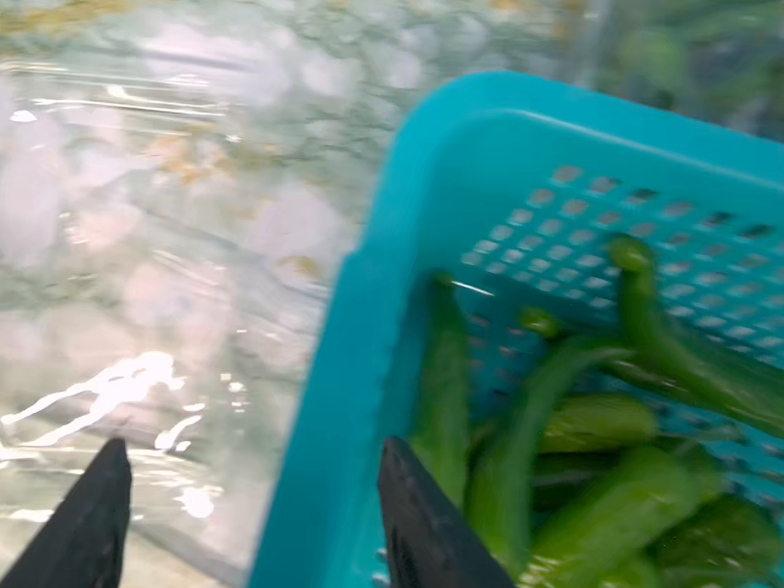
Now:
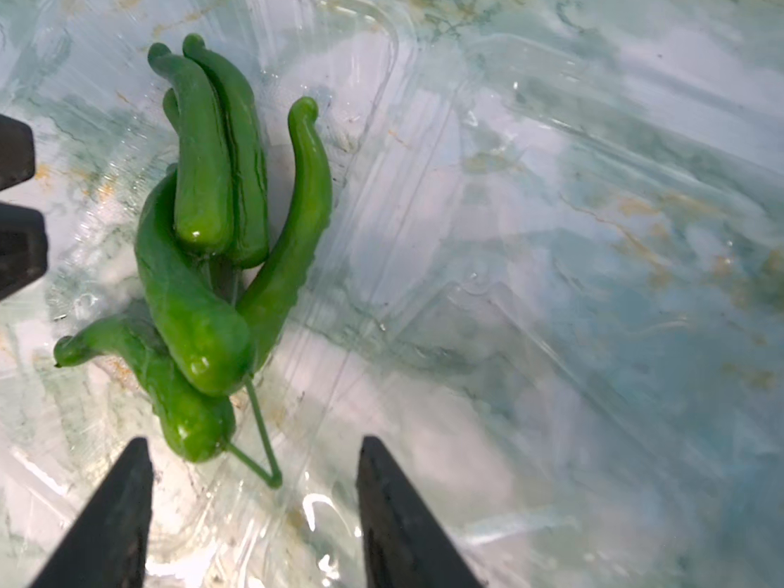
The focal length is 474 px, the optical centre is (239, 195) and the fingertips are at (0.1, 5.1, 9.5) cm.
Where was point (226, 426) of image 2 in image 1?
out of view
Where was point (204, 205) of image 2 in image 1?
out of view
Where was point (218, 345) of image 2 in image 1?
out of view
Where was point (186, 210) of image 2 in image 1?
out of view
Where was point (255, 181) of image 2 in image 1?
out of view
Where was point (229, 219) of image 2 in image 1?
out of view
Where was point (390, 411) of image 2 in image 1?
[47, 336]
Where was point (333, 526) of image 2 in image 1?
[21, 434]
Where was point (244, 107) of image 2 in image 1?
out of view
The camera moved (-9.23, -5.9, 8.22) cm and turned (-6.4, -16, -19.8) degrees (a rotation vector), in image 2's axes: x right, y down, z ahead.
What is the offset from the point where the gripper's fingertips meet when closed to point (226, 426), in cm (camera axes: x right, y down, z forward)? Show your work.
Same point in image 1: out of view, so can't triangulate
Depth by eye ~ 13.3 cm
Right of the camera ~ -0.4 cm
Down from the camera ~ 6.1 cm
From the fingertips = (right, down, depth) - fingertips = (-0.4, 6.1, 13.3) - (0.1, 5.1, 9.5) = (-0.5, 1.0, 3.8) cm
Between the fingers? no
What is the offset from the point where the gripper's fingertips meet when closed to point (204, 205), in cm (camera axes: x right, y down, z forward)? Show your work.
Same point in image 1: out of view, so can't triangulate
Depth by eye ~ 16.2 cm
Right of the camera = (x - centre x) * depth / focal length = (204 - 239) * 16.2 / 474 = -1.2 cm
Down from the camera = (y - centre y) * depth / focal length = (205 - 195) * 16.2 / 474 = 0.3 cm
From the fingertips = (right, down, depth) - fingertips = (-1.2, 0.3, 16.2) - (0.1, 5.1, 9.5) = (-1.3, -4.8, 6.7) cm
Between the fingers? no
